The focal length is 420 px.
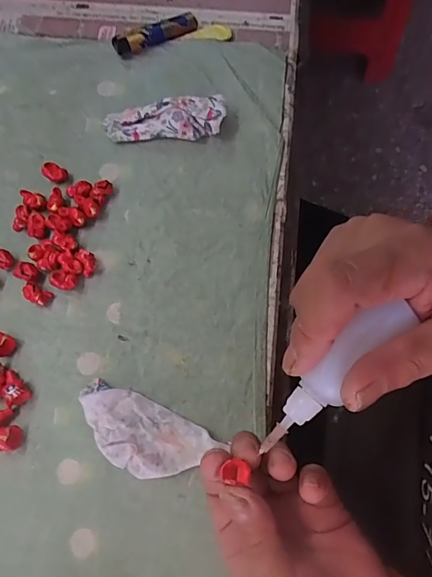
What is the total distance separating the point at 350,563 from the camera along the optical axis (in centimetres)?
22.8

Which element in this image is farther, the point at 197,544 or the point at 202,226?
the point at 202,226

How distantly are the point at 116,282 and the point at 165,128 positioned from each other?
138mm

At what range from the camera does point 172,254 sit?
34.4cm

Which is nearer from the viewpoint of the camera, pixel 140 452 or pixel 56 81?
pixel 140 452

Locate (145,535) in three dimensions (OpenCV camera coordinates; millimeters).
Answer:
(-48, 167, 272)

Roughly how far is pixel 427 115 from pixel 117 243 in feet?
3.971

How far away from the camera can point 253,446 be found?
232 millimetres

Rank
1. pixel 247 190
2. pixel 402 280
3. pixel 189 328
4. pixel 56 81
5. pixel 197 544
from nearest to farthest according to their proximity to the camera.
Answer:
1. pixel 402 280
2. pixel 197 544
3. pixel 189 328
4. pixel 247 190
5. pixel 56 81

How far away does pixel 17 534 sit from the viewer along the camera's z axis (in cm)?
27.1

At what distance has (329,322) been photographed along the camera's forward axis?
0.604 feet

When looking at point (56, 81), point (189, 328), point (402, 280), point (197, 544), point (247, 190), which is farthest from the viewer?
point (56, 81)

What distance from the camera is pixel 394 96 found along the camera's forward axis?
4.108 ft

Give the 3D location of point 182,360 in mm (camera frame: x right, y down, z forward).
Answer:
(-26, 55, 314)

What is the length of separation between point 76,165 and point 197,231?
12.2cm

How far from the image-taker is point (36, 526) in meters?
0.273

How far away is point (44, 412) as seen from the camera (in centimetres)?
30.1

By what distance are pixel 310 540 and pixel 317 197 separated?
1050 millimetres

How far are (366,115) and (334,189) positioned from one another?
238mm

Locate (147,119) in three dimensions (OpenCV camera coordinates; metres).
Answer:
(-0.058, -0.141, 0.369)

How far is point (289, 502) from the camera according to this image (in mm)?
254

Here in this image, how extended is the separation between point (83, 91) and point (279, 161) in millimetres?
191
